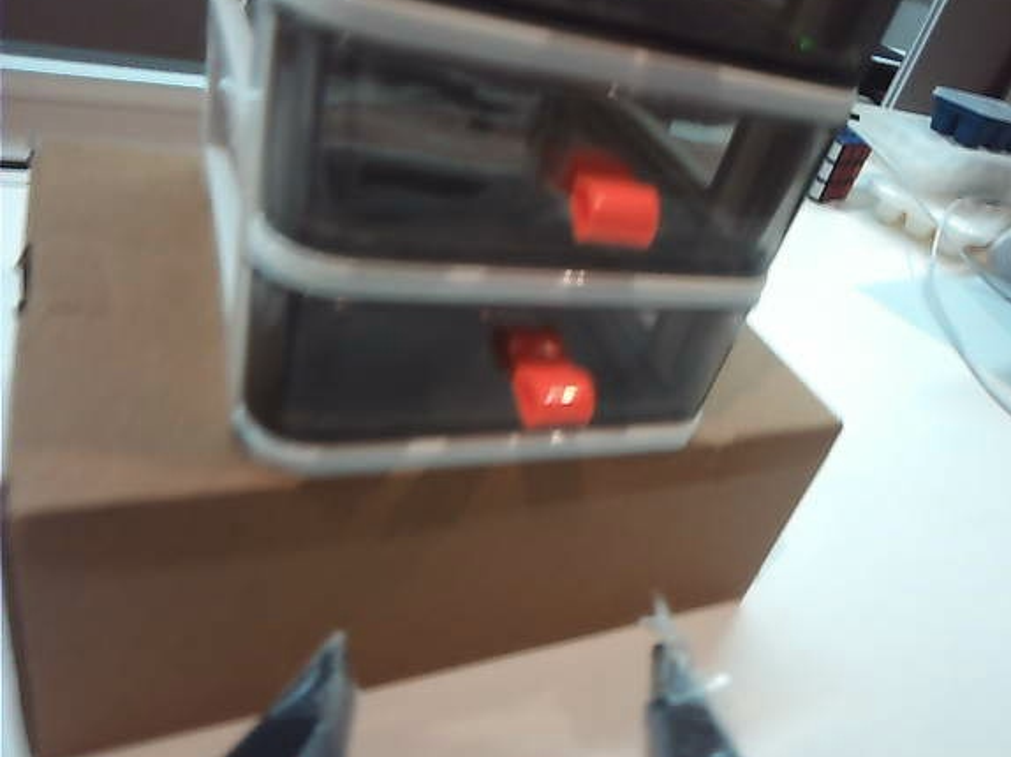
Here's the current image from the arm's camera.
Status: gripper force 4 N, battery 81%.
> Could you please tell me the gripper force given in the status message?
4 N
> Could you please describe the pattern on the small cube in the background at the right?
It has a grid of coloured squares, like a Rubik's cube.
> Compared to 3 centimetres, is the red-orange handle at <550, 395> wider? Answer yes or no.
no
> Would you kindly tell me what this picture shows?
A gripper's two fingers point towards a stack of see-through drawers with red-orange handles, which sits on a brown cardboard box.
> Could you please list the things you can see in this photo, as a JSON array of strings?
["clear-fronted drawer unit", "red-orange drawer handles", "cardboard box", "gripper fingers", "white table", "Rubik's cube", "dark blue tray-like object", "translucent plastic packaging", "thin pale cable"]
